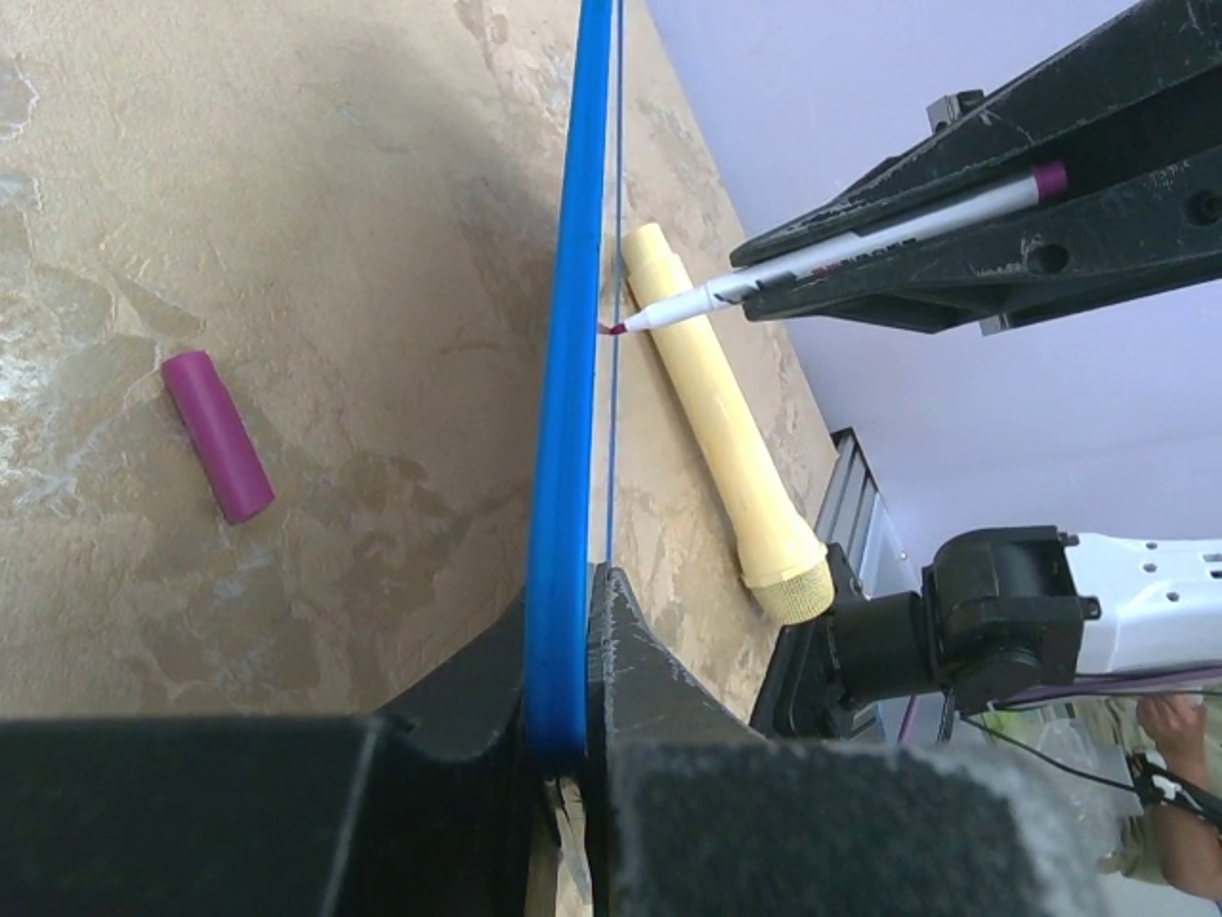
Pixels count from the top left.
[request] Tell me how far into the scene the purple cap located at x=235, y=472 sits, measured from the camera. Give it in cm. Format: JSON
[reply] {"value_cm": 17.8}
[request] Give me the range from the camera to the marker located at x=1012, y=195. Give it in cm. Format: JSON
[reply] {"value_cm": 19.7}
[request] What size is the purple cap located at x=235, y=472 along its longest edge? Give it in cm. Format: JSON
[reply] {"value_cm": 4.2}
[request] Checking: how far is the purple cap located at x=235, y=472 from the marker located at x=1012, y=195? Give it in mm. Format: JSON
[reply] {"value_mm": 211}
